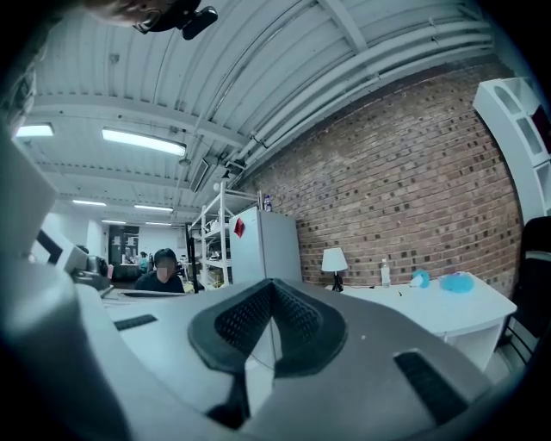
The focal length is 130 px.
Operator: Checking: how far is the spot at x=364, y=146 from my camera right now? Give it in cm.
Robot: 96 centimeters.
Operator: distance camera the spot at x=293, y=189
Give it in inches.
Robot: 61 inches.
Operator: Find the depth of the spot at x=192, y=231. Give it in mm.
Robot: 2735 millimeters.
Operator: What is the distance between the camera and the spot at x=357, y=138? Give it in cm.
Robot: 101 centimeters.
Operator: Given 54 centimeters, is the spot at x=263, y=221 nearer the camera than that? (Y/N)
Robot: N.
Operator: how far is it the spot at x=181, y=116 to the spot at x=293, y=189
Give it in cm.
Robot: 170 centimeters.
